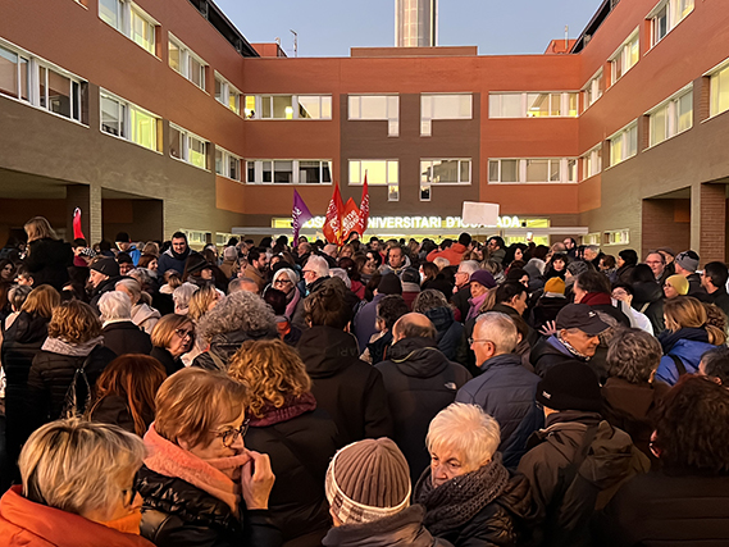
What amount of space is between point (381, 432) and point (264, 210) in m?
33.5

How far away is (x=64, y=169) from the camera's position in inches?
793

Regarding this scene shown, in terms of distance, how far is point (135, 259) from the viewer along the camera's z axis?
14367 mm

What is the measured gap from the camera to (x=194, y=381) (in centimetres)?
283

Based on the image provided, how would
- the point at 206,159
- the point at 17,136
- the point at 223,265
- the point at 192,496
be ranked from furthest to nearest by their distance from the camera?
1. the point at 206,159
2. the point at 17,136
3. the point at 223,265
4. the point at 192,496

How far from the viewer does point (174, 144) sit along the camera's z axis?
28.0 metres

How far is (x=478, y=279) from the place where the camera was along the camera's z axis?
25.9 ft

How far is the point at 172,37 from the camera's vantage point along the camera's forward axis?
27.1 meters

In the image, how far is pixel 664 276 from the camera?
391 inches

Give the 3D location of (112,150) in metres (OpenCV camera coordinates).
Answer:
(-8.18, -3.99, 22.71)

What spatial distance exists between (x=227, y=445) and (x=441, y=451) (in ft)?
2.90

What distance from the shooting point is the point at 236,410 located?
2.83 meters

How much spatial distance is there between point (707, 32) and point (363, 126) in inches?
753

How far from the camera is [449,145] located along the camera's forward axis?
3605cm

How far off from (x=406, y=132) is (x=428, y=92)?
2340 mm

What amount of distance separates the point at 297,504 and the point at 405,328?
1903 mm

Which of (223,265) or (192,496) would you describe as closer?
(192,496)

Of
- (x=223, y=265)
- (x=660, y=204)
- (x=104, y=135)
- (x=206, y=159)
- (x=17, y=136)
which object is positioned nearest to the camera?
(x=223, y=265)

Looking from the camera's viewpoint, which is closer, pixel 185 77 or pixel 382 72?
pixel 185 77

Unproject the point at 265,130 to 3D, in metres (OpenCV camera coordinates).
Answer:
(-5.15, -7.51, 36.23)

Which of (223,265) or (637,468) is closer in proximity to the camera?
(637,468)

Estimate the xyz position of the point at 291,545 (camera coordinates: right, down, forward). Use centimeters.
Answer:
(-34, 126, 322)

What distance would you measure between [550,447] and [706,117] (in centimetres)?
2051
